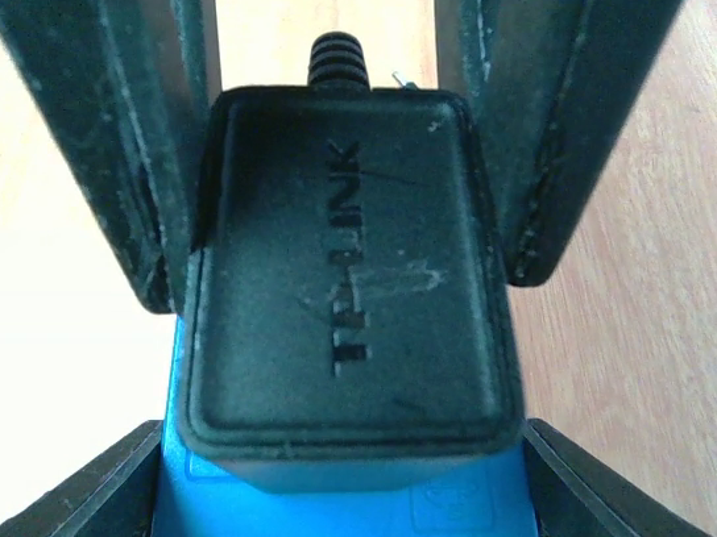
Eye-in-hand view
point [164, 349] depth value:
0.173 meters.
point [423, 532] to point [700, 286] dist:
0.193 meters.
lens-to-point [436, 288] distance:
0.043 meters.
